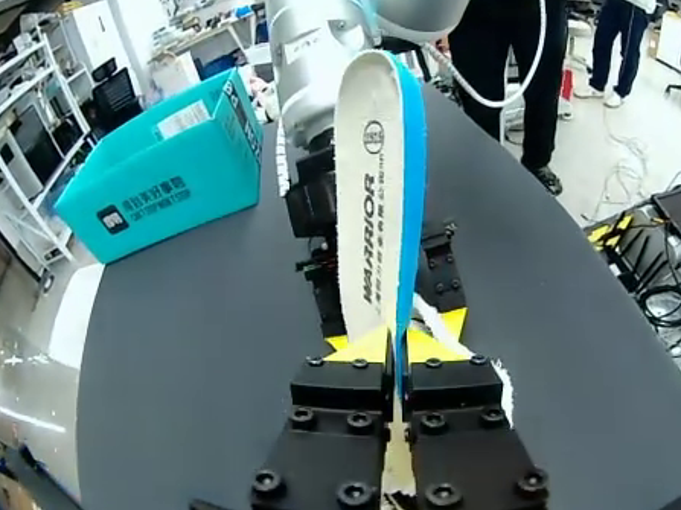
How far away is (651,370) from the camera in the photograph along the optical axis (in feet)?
0.55

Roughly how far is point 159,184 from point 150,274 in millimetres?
133

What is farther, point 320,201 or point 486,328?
point 486,328

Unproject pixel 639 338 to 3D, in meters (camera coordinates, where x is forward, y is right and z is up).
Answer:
(0.187, 0.256, -0.088)

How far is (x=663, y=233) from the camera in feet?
1.95

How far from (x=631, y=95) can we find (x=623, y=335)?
265.6cm

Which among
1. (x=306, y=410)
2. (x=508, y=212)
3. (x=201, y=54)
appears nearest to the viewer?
(x=306, y=410)

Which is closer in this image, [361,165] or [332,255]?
[361,165]

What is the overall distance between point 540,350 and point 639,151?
6.273ft

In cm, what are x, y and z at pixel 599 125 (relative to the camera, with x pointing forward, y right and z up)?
(138.1, 156.8, 76.6)

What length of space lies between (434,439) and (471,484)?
0.02 metres

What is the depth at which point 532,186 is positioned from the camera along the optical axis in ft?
1.07

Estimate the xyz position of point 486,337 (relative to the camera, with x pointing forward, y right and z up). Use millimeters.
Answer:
(248, 121, -73)

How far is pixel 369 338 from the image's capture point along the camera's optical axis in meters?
0.11

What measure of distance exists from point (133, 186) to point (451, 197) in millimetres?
427

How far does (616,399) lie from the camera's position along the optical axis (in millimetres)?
170

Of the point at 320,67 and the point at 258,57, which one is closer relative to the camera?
the point at 320,67

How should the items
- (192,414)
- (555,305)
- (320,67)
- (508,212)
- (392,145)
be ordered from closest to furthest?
(392,145)
(320,67)
(555,305)
(192,414)
(508,212)

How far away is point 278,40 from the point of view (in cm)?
23.2

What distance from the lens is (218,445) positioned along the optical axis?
25.2cm

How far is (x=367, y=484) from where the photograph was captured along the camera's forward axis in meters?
0.05

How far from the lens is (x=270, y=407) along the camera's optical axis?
26.5cm
